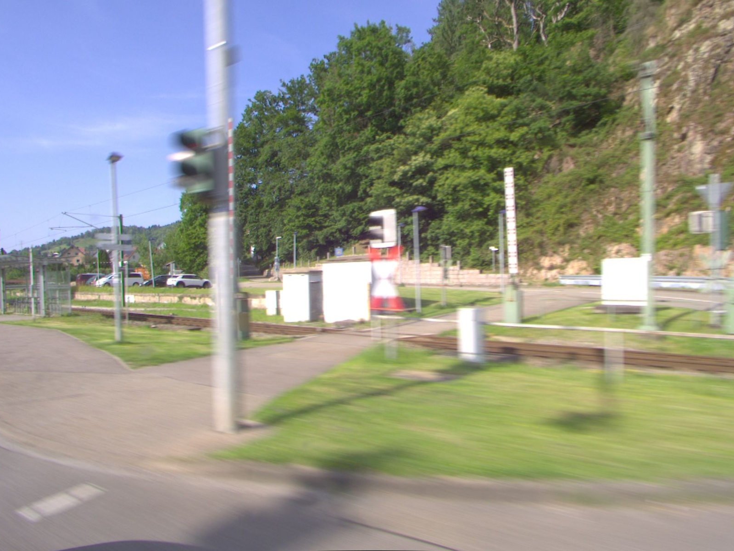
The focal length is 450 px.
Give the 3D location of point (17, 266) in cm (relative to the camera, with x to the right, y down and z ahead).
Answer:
(-1822, -46, 2369)

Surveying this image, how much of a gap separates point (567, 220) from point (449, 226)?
10.2 m

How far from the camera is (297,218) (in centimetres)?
6415

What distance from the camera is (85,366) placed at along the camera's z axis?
8.44 m

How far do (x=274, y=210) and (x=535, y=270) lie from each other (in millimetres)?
48513

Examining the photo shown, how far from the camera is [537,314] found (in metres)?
18.9

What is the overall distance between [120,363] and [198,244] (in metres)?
67.5

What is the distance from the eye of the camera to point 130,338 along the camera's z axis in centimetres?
1282

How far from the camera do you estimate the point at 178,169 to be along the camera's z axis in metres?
4.36

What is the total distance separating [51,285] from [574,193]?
37.3 metres

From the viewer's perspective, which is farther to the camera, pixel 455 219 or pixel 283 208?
pixel 283 208

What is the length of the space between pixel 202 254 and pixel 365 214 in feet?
110

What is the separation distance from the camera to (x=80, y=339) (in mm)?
12364

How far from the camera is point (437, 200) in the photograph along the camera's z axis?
141 ft

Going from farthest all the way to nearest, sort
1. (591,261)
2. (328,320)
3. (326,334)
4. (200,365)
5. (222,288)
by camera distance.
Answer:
(591,261) → (328,320) → (326,334) → (200,365) → (222,288)

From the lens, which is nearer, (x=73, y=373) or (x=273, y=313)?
(x=73, y=373)

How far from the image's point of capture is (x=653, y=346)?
39.4 ft

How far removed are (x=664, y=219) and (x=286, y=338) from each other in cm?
2999

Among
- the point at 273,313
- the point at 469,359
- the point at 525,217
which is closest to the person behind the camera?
the point at 469,359

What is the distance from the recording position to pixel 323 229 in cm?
6613

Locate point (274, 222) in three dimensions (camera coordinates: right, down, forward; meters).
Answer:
(-15.84, -8.62, 77.60)

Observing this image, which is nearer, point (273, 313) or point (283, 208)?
point (273, 313)

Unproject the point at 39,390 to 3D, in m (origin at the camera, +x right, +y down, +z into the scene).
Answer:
(-4.88, 1.65, 6.74)
